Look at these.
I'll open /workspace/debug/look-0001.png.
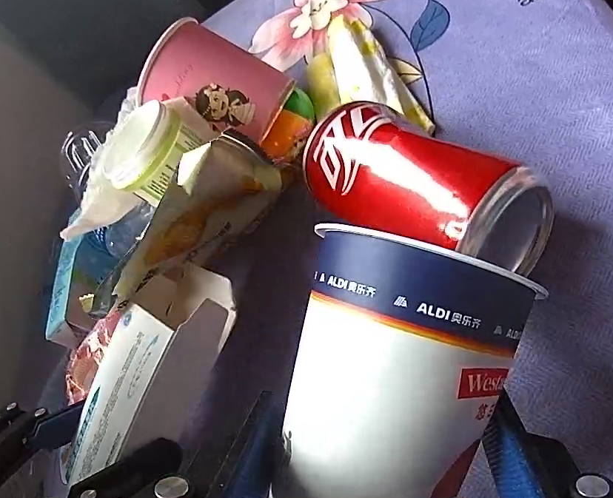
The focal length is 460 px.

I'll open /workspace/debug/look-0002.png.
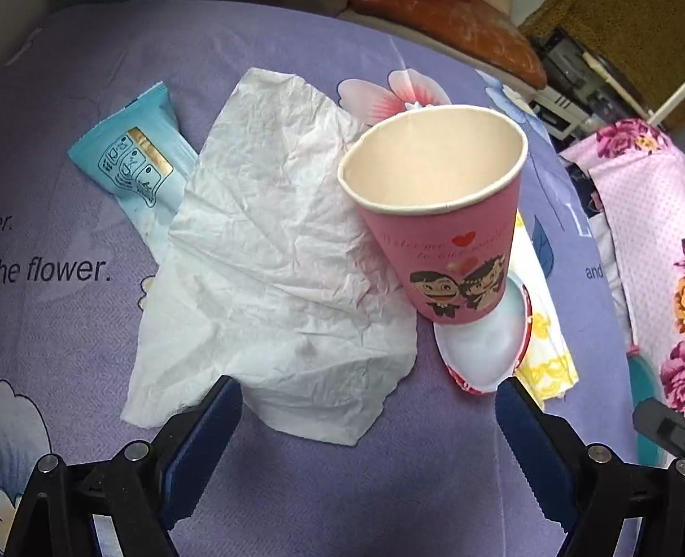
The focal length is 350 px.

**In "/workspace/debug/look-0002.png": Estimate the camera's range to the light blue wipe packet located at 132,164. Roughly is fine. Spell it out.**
One hundred thirty-six millimetres

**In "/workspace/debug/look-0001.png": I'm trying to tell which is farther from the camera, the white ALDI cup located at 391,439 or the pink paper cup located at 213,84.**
The pink paper cup

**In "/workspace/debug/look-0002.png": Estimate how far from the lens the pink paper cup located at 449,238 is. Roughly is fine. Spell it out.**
One hundred eleven millimetres

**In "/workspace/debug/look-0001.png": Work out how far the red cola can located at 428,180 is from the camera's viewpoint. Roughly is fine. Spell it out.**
One hundred forty-three millimetres

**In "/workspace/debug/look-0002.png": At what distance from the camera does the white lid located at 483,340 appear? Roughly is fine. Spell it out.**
One hundred sixty-seven millimetres

